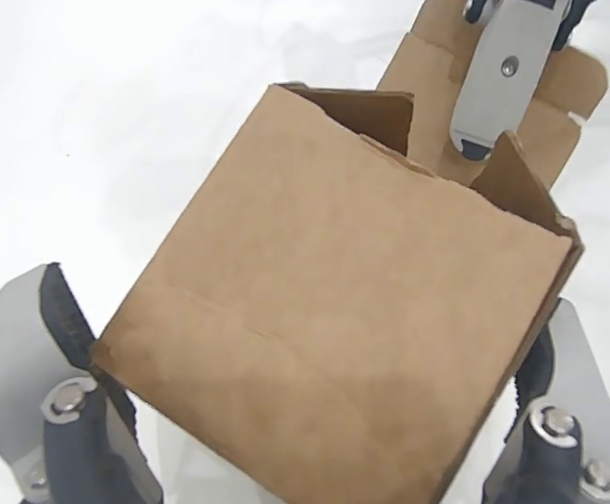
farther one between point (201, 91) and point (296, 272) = Point (201, 91).
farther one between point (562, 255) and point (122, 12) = Point (122, 12).
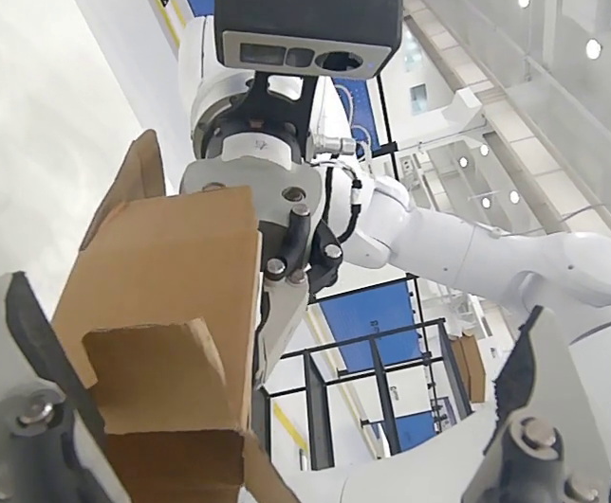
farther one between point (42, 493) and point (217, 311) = Point (217, 311).
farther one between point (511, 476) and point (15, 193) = Point (15, 193).
